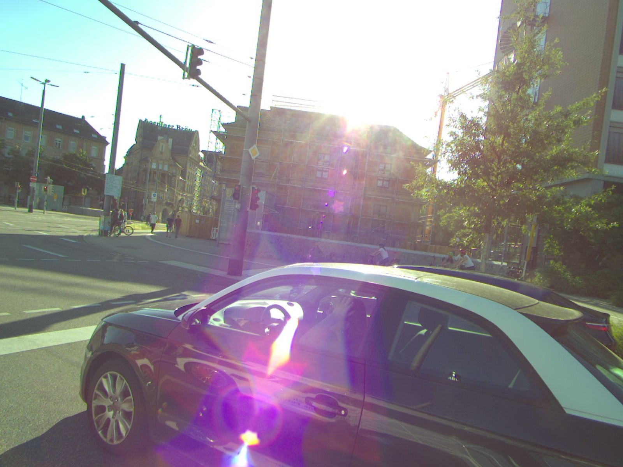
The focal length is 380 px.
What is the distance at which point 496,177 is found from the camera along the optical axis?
31.5 ft

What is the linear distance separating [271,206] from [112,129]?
12329 mm

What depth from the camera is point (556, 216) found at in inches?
333

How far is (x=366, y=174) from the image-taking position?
37.3 meters

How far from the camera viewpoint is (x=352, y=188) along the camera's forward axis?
3796cm

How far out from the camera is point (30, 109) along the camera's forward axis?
7909cm

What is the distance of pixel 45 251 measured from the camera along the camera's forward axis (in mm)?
13745

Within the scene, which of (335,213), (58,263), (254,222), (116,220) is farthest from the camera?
(335,213)

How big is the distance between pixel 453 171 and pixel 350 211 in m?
28.4

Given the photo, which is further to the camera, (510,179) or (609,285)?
(609,285)

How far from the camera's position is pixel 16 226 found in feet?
74.1

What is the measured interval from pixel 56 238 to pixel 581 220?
2161 cm

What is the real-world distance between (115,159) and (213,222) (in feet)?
37.3

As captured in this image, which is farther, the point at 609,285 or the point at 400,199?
the point at 400,199

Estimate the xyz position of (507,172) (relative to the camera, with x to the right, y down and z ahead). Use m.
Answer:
(4.42, -1.31, 8.65)

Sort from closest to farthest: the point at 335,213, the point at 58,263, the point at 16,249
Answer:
the point at 58,263 → the point at 16,249 → the point at 335,213

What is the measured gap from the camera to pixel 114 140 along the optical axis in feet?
79.1

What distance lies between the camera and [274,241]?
69.4 ft

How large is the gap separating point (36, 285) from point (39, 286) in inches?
3.6

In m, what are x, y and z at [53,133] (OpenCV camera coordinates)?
(-52.70, -19.60, 79.34)

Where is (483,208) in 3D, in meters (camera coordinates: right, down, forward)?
(3.95, -0.56, 8.84)

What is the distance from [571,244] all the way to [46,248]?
2932 centimetres

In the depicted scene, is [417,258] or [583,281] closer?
[417,258]
